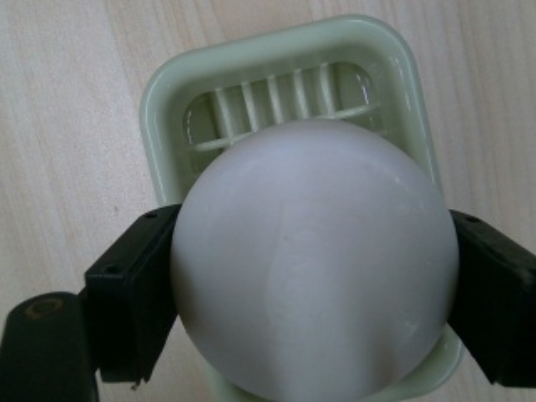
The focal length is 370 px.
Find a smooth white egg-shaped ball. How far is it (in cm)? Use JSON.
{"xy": [315, 247], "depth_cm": 7.0}
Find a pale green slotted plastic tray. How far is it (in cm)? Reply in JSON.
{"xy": [330, 69], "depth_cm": 11.7}
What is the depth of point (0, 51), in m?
0.135
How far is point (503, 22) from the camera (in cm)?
13.9
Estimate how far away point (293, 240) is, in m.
0.070
